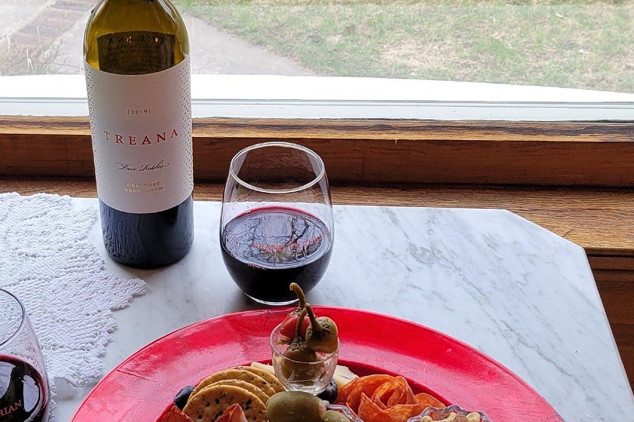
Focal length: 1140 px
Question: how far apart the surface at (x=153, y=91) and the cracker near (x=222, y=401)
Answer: 215 millimeters

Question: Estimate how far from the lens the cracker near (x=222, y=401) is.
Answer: 701 millimeters

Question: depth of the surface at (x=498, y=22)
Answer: 1094 millimeters

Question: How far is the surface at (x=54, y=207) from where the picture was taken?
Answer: 986 millimeters

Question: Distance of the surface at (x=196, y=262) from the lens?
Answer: 893 millimeters

